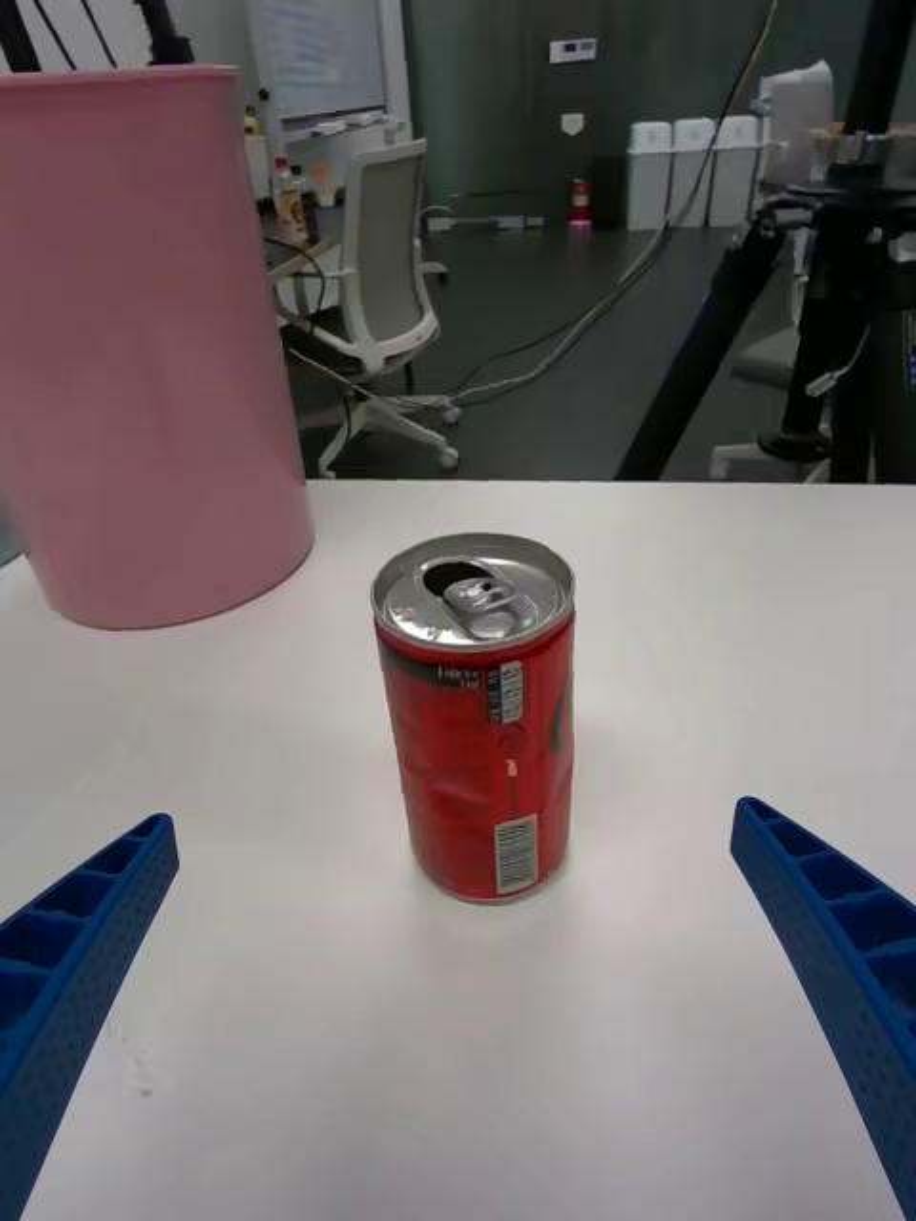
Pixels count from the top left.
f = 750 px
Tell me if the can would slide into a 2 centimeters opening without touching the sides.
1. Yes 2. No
2.
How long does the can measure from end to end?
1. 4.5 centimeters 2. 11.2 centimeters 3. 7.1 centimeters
2.
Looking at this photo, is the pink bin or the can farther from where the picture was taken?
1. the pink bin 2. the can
1.
